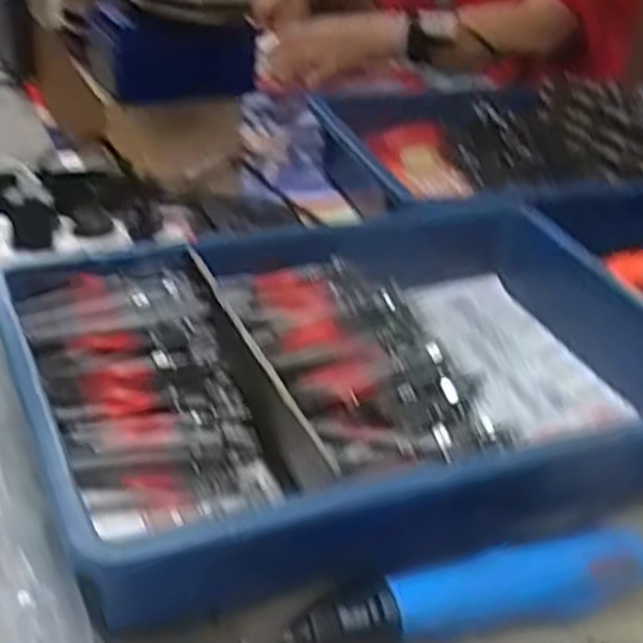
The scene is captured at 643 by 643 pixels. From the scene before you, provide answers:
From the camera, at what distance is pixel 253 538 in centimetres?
41.3

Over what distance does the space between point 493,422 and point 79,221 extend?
38.8cm

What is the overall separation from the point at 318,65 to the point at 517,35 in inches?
11.20

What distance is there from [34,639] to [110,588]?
0.043 m

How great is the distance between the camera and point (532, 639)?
17.92 inches

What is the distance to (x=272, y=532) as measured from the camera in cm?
41.7

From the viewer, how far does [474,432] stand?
524 mm

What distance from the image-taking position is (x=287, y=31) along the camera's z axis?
4.162 ft

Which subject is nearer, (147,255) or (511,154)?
(147,255)

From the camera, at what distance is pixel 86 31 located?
861 mm

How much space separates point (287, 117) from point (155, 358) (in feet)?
2.043

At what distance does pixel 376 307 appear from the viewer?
1.861 feet

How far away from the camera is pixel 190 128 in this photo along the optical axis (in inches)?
32.73

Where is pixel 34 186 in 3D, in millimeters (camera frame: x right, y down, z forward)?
(-215, -100, 687)

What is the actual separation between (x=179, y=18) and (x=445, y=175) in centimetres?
33.2

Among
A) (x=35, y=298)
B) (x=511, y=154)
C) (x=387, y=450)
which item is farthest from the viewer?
(x=511, y=154)

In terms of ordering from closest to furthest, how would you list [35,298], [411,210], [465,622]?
1. [465,622]
2. [35,298]
3. [411,210]

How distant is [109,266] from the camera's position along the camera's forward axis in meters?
0.620

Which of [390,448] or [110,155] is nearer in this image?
[390,448]

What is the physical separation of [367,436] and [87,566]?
188 mm

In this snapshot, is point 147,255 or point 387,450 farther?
point 147,255

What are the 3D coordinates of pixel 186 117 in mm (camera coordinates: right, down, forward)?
(-121, -182, 825)

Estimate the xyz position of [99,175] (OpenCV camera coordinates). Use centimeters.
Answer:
(-18.9, -12.3, 77.8)
